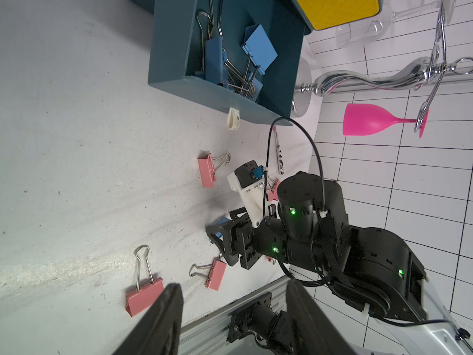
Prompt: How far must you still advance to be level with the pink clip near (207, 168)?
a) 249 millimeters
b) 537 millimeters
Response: a)

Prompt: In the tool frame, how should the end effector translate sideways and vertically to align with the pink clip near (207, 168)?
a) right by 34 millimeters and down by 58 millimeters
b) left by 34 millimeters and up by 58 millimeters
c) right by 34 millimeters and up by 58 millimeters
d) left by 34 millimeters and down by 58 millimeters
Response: d)

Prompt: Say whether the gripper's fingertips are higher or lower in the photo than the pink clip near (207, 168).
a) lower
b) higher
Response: a)

